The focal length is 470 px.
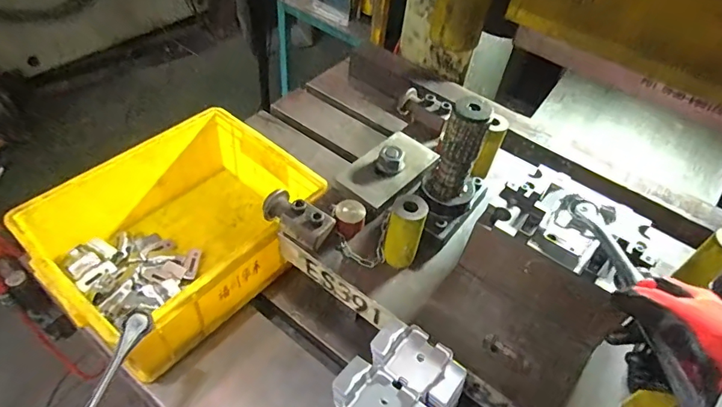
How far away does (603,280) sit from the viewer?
0.482 m

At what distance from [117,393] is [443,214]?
129.2cm

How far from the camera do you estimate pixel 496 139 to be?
660 millimetres

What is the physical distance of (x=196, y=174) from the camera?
809 mm

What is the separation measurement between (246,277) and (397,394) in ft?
0.977

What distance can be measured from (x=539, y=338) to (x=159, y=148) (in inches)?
23.38

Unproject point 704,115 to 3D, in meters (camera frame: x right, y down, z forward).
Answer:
(0.856, -0.218, 1.163)

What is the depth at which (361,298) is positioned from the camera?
1.869 feet

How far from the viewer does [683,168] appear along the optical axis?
42.96 inches

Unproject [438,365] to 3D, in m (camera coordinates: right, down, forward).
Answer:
(0.076, 0.158, 0.458)

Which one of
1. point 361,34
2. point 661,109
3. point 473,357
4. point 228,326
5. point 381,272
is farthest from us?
point 361,34

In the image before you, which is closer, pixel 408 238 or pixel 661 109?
pixel 408 238

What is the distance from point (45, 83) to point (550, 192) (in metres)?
2.669

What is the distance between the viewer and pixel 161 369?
0.600 metres

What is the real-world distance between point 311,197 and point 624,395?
17.48 inches

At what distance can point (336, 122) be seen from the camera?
93.2 cm

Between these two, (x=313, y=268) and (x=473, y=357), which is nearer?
(x=473, y=357)

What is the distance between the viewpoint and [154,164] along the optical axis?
71.7 centimetres

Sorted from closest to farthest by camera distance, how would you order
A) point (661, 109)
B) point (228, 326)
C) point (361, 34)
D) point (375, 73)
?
point (228, 326) → point (375, 73) → point (661, 109) → point (361, 34)

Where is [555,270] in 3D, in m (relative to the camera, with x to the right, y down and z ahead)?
(0.232, 0.080, 0.558)

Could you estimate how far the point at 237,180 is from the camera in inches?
32.42

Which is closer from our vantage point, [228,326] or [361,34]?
[228,326]

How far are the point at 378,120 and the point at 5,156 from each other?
2.285 meters
